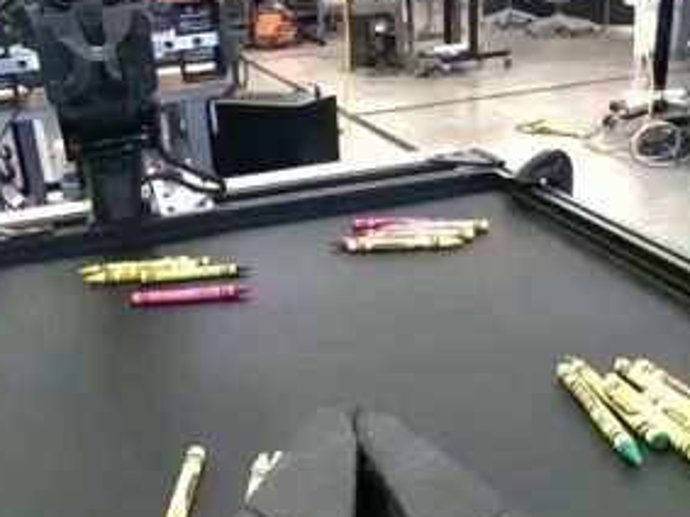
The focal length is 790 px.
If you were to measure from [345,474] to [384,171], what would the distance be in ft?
2.491

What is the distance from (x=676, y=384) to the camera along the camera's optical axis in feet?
1.392

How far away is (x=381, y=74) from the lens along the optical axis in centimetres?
567.1

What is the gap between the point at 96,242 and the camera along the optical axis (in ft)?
2.341

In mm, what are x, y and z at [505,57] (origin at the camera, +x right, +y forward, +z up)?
(1113, 5803, 1405)

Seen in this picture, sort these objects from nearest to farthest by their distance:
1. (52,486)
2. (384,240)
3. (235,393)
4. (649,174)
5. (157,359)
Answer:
(52,486) → (235,393) → (157,359) → (384,240) → (649,174)

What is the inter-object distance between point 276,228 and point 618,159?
3491mm

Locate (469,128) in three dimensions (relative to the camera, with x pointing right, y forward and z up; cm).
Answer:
(64.0, 429.8, 67.9)

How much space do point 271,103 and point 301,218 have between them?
6.993ft

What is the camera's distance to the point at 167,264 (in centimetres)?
64.9

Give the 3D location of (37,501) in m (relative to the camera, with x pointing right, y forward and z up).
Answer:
(-0.151, 0.368, -0.119)

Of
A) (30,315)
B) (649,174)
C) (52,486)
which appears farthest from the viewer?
(649,174)

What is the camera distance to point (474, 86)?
17.261 ft

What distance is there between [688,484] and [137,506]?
0.252 meters

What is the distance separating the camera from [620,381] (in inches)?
16.89

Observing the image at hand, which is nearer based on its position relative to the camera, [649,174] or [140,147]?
[140,147]

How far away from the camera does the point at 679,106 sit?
3.900 metres

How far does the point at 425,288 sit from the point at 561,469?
227 millimetres

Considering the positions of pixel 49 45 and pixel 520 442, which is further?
pixel 49 45

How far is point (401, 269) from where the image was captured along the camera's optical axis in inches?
24.47

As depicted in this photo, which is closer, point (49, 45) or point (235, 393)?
point (235, 393)

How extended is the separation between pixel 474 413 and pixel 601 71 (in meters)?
5.227

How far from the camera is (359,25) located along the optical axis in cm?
559.5
